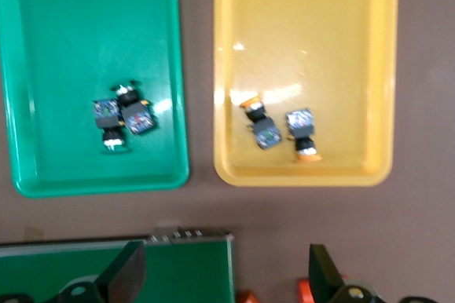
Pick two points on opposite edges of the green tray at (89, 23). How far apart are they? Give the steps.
Physical size ≈ 25.3 cm
Edge pixels: (2, 79), (181, 68)
Size in pixels = √((181 - 2)² + (79 - 68)²) = 179 px
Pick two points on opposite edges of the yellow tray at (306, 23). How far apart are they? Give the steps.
Physical size ≈ 26.6 cm
Edge pixels: (214, 69), (394, 69)
Size in pixels = 394 - 214 = 180 px
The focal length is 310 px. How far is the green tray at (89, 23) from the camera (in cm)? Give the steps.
Depth = focal length · physical size / size in pixels = 310 · 25.3 / 179 = 43.8 cm
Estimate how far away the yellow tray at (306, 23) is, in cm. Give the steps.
Depth = focal length · physical size / size in pixels = 310 · 26.6 / 180 = 45.8 cm
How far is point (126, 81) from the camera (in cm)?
45.9
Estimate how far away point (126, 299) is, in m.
0.129
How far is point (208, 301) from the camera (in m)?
0.414
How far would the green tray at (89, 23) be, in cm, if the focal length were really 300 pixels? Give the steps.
Depth = focal length · physical size / size in pixels = 300 · 25.3 / 179 = 42.4 cm
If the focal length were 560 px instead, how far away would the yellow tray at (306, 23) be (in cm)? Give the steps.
Depth = focal length · physical size / size in pixels = 560 · 26.6 / 180 = 82.8 cm
